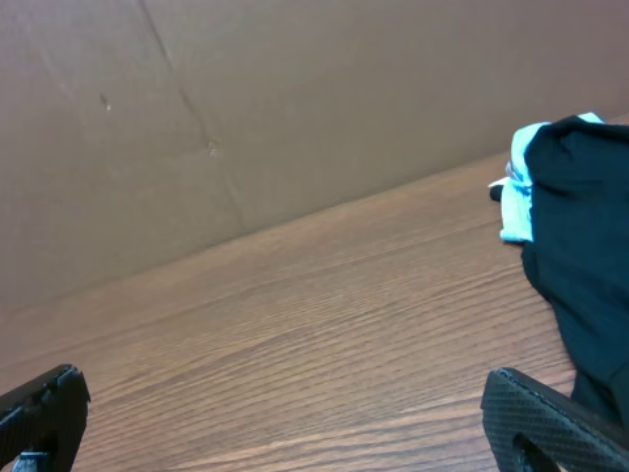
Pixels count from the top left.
What's the left-right separation from the fingertips to the black fabric at pixel (616, 253), in centimetres?
Answer: 24.4 cm right
What is the depth value of the black fabric at pixel (616, 253), in centimetres?
Answer: Around 31.1 cm
